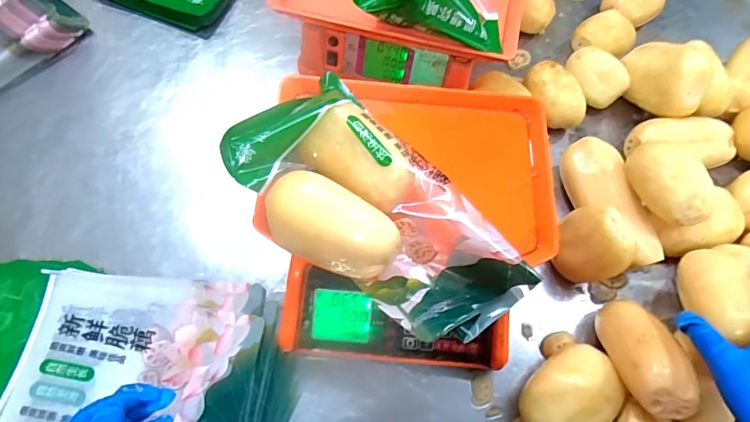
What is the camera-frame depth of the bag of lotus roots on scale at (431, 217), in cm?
40.6
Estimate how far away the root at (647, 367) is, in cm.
46.8
